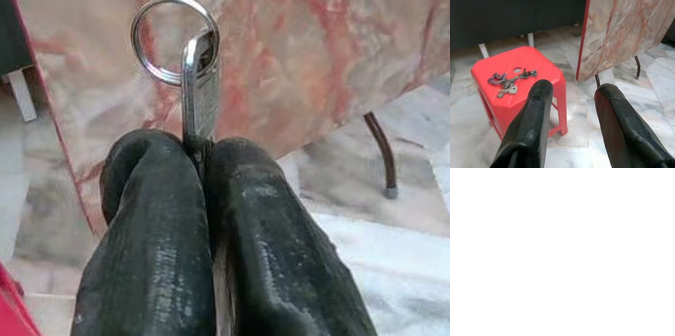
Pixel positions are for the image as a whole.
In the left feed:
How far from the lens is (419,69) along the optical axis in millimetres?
1015

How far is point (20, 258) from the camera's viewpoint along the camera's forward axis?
100.5 cm

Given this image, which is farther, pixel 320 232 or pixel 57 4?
pixel 57 4

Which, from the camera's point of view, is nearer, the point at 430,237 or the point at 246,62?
the point at 246,62

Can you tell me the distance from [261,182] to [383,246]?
3.348 ft

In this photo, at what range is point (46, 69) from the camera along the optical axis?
0.531 m

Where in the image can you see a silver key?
[199,94]

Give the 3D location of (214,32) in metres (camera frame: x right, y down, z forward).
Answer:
(-0.003, -0.029, 0.102)

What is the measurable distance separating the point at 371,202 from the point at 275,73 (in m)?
0.489

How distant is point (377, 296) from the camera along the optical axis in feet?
3.127

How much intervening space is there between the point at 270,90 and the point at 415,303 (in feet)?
1.620

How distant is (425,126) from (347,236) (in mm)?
447

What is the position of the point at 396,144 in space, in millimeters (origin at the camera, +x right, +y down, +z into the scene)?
(422, -59, 1263)

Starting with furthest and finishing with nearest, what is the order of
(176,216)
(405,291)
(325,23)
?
(405,291) → (325,23) → (176,216)

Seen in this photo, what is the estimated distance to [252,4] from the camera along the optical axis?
663 mm

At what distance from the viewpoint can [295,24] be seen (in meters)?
0.735

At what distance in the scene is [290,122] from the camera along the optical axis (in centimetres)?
85.2

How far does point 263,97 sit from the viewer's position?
2.544ft
